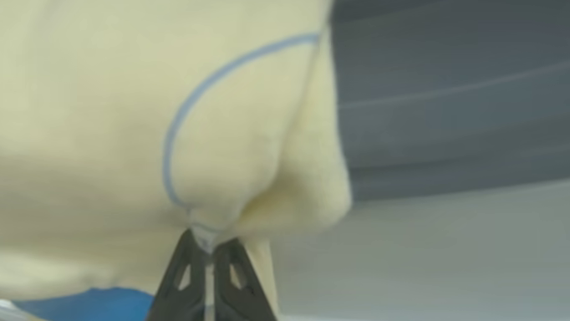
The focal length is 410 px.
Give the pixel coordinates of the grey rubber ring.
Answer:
(511, 56)

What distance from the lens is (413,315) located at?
135mm

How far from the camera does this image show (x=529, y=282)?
114 millimetres

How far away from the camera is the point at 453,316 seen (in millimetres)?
130

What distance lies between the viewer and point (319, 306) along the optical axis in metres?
0.144
